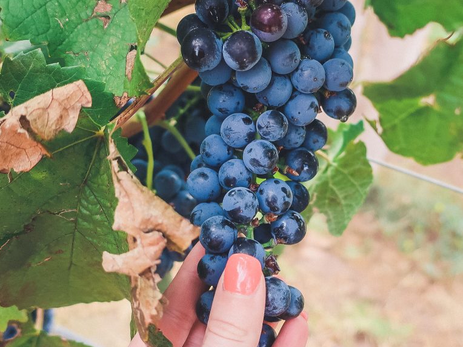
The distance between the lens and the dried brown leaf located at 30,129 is 10 inches.
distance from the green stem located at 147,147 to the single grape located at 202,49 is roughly 3 inches
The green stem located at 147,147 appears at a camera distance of 12 inches.
